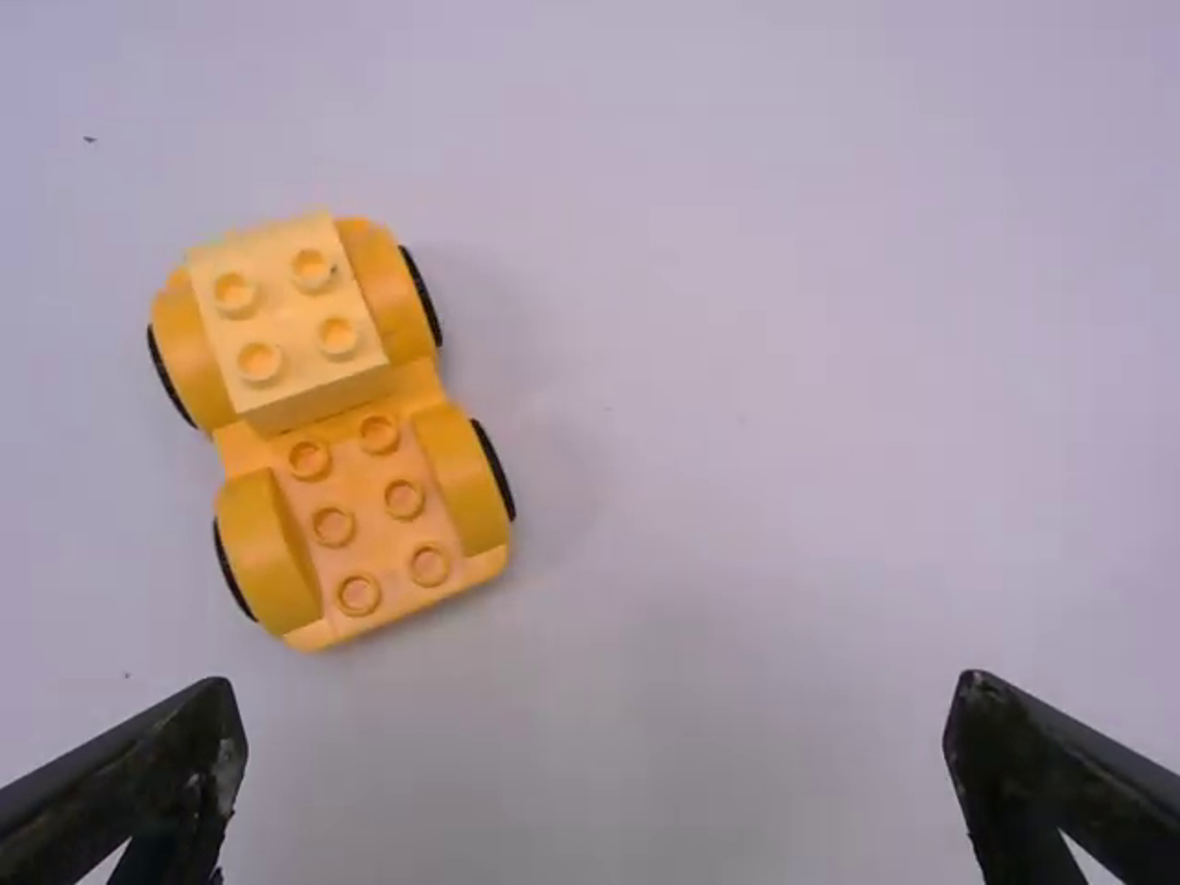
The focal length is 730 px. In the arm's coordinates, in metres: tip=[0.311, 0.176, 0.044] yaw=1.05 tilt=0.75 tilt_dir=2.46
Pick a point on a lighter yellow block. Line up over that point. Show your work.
Lighter yellow block: at (288, 323)
Spot straight below the gripper: (546, 693)
Offset right in the image ~ -0.058 m
Offset up in the image ~ 0.074 m
Image right, in the arm's axes = (cos(yaw), sin(yaw)) = (cos(1.05), sin(1.05)) = (0.498, 0.867)
Image up, in the arm's axes = (-sin(yaw), cos(yaw)) = (-0.867, 0.498)
Move = offset right * image right + offset up * image up = -0.058 * (0.498, 0.867) + 0.074 * (-0.867, 0.498) = (-0.093, -0.013) m
Goal = tip + move = (0.311, 0.176) + (-0.093, -0.013) = (0.218, 0.163) m
Length of the move = sqrt((-0.093)**2 + (-0.013)**2) = 0.094 m
Already lined up (within 0.02 m)? 0.094 >= 0.02, so no
